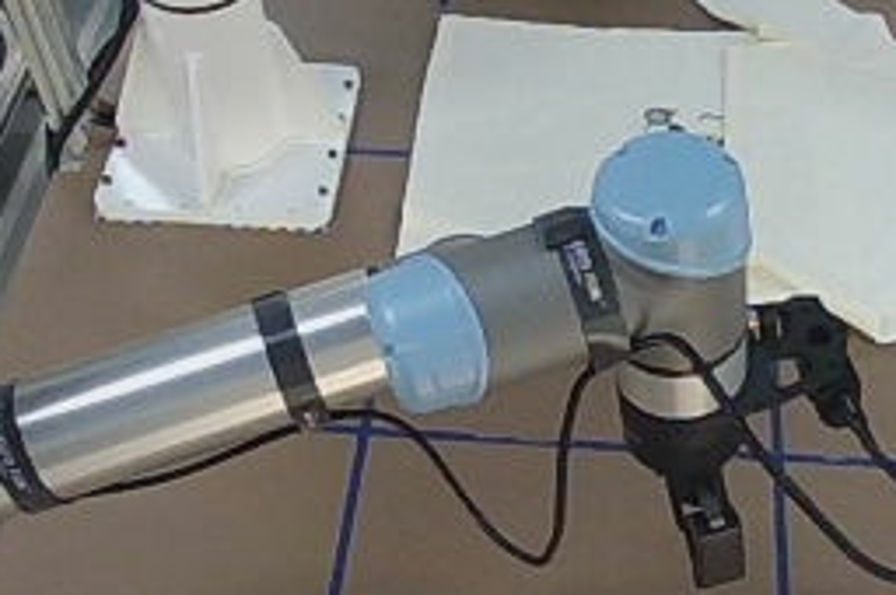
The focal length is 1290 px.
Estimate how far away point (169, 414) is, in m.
0.73
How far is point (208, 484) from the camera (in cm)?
121.8
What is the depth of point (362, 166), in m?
1.47
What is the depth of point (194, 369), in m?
0.73
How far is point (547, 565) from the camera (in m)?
1.16
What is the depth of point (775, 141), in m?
1.49
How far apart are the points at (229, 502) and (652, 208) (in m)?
0.71
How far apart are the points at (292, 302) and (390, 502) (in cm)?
47.7
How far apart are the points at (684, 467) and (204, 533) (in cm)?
58.1
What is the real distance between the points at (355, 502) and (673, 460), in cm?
51.5
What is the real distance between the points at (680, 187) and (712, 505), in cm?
22.7
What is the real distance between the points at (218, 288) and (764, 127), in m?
0.65
